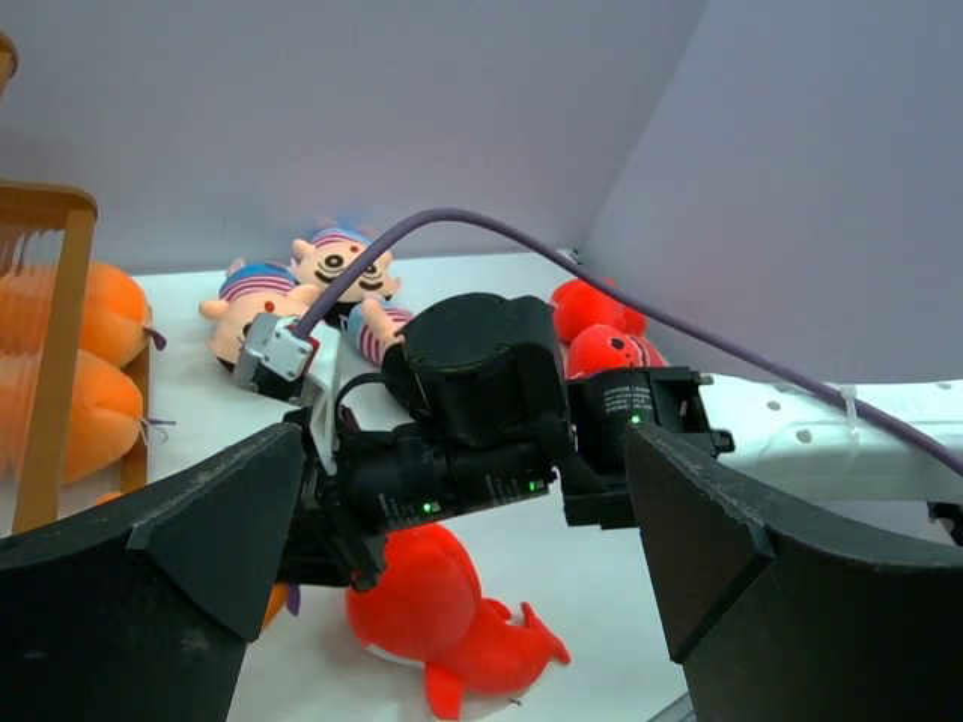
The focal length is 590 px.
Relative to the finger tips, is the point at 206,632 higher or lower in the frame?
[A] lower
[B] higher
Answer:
[A]
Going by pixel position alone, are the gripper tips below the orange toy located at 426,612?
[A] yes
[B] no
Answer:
[B]
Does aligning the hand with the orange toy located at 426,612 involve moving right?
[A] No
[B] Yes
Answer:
[A]
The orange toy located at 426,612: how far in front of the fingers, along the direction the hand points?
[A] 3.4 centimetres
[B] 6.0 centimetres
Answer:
[B]
